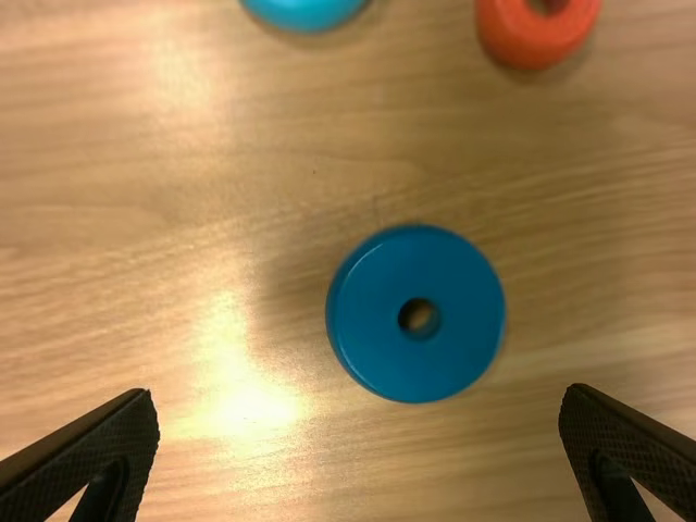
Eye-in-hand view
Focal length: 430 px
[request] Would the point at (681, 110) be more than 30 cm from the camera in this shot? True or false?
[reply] false
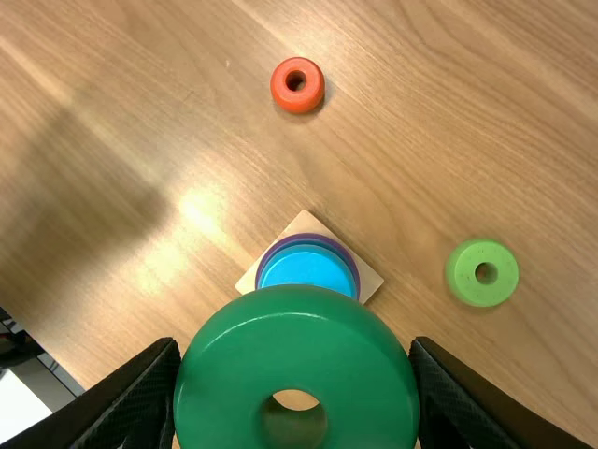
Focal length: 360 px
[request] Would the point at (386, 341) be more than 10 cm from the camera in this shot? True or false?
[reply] false
